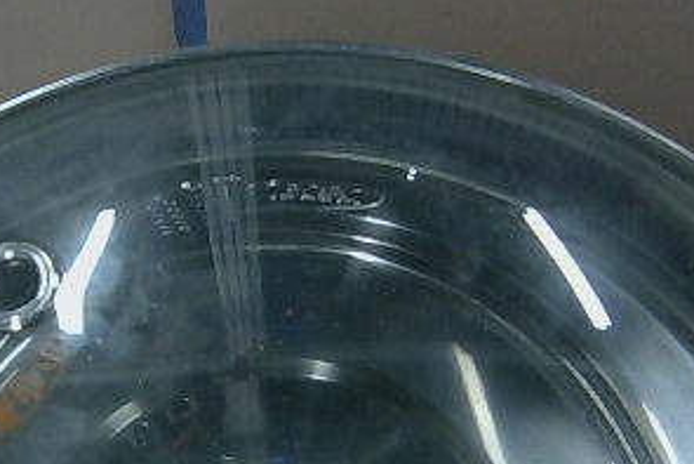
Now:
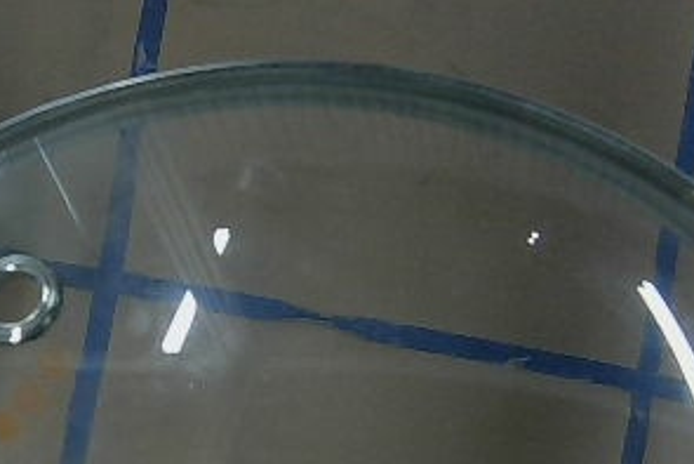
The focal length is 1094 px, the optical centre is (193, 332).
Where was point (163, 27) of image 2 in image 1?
out of view
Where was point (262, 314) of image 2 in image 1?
out of view
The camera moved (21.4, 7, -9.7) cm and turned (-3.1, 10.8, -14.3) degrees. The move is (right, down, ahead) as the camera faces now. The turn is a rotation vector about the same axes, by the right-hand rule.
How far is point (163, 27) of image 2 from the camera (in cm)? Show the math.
Match in image 1: out of view, so can't triangulate
Depth by eye ≈ 44.7 cm
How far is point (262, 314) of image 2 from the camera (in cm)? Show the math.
Match in image 1: out of view, so can't triangulate
Depth by eye ≈ 41.1 cm
